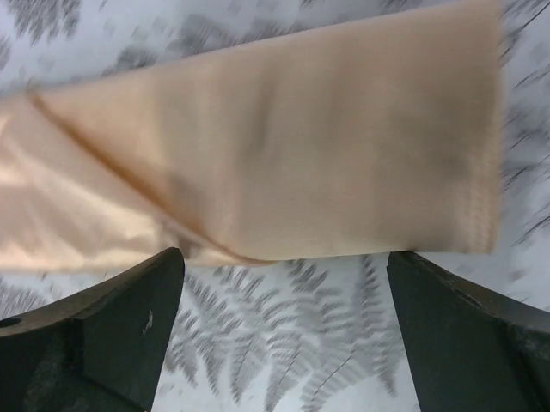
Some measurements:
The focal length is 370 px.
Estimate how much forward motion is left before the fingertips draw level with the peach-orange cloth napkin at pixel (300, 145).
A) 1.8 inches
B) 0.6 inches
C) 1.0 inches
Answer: C) 1.0 inches
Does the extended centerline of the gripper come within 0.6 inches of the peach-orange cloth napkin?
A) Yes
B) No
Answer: B) No
